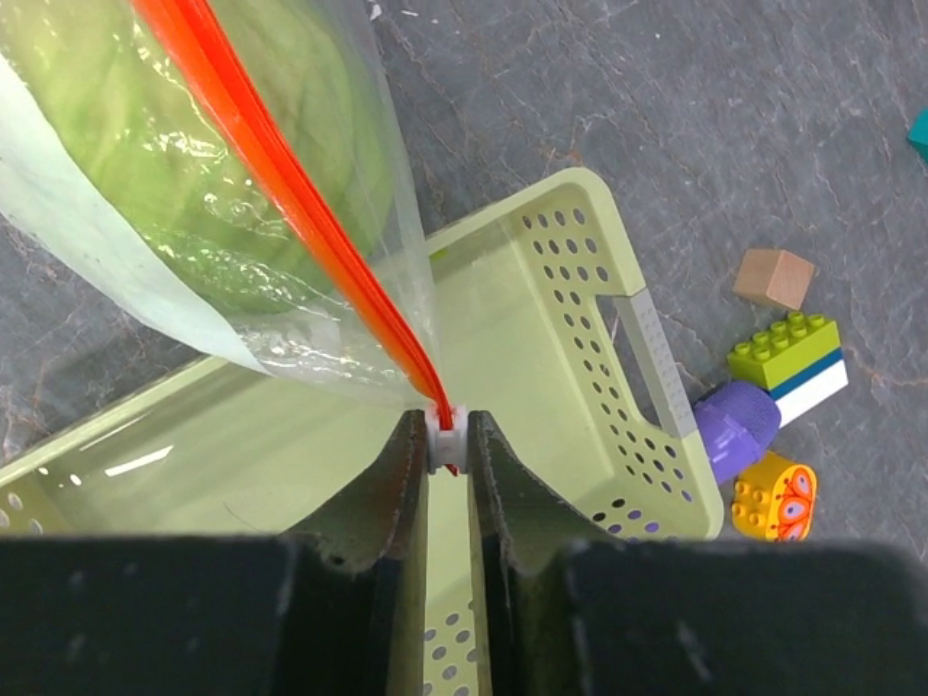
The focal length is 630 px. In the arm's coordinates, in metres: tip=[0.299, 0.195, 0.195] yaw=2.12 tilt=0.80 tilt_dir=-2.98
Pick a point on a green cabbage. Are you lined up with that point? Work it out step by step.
Green cabbage: pixel (145, 145)
Where the gripper would land, going straight down: (321, 329)
Error right in the image ≈ -0.062 m
Error up in the image ≈ 0.059 m
Image right, in the arm's axes = (cos(yaw), sin(yaw)) = (cos(2.12), sin(2.12)) = (-0.522, 0.853)
Image up, in the arm's axes = (-sin(yaw), cos(yaw)) = (-0.853, -0.522)
Move = error right × image right + error up × image up = -0.062 × (-0.522, 0.853) + 0.059 × (-0.853, -0.522) = (-0.018, -0.084) m
Target = tip + move = (0.299, 0.195) + (-0.018, -0.084) = (0.281, 0.111) m
Length of the move = √((-0.018)² + (-0.084)²) = 0.086 m
Lined up (within 0.02 m)? 0.086 ≥ 0.02, so no
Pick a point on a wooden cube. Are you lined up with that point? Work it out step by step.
Wooden cube: pixel (773, 276)
Where the gripper would land, going straight down: (321, 329)
Error right in the image ≈ 0.267 m
Error up in the image ≈ 0.026 m
Image right, in the arm's axes = (cos(yaw), sin(yaw)) = (cos(2.12), sin(2.12)) = (-0.522, 0.853)
Image up, in the arm's axes = (-sin(yaw), cos(yaw)) = (-0.853, -0.522)
Move = error right × image right + error up × image up = 0.267 × (-0.522, 0.853) + 0.026 × (-0.853, -0.522) = (-0.162, 0.214) m
Target = tip + move = (0.299, 0.195) + (-0.162, 0.214) = (0.137, 0.409) m
Length of the move = √((-0.162)² + 0.214²) = 0.268 m
Lined up (within 0.02 m)? 0.268 ≥ 0.02, so no
